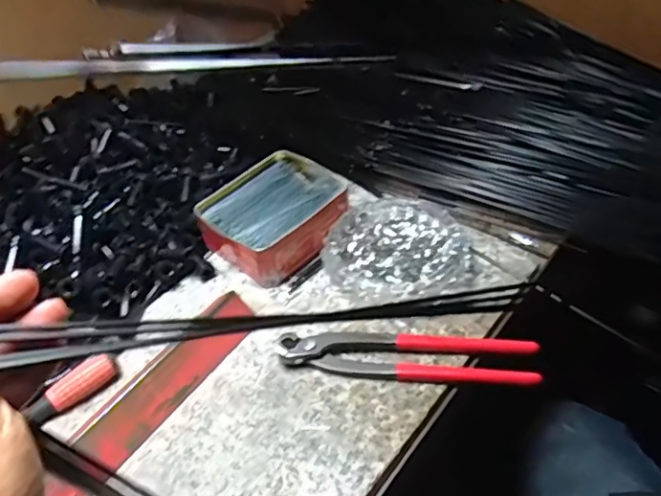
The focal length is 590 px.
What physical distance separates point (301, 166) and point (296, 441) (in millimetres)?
287

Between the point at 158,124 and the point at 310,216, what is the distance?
0.300m

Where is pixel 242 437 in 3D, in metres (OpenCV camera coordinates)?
(-0.065, 0.140, 0.437)

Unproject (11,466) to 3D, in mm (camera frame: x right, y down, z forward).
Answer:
(-103, 70, 189)

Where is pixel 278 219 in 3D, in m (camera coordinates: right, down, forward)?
(-0.050, -0.027, 0.565)

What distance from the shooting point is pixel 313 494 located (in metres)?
0.399

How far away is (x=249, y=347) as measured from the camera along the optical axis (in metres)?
0.497

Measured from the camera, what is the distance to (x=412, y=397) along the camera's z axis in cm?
44.8

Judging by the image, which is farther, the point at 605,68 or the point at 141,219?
the point at 605,68

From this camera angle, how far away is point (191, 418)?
1.479ft

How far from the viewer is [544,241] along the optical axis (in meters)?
0.573

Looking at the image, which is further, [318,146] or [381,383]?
[318,146]

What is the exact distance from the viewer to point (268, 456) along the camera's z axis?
0.423m

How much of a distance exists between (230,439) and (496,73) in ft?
1.792

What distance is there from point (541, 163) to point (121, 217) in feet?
1.430

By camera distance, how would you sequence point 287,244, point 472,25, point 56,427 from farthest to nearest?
1. point 472,25
2. point 287,244
3. point 56,427

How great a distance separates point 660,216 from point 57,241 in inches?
22.37

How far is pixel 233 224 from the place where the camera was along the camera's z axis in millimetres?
558

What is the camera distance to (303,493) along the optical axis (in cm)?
40.0

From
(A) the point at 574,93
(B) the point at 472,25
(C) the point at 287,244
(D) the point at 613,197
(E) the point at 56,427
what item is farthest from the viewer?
(B) the point at 472,25

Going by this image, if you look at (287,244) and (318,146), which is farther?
(318,146)

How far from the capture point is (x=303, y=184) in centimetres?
61.9

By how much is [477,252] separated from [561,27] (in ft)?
1.111
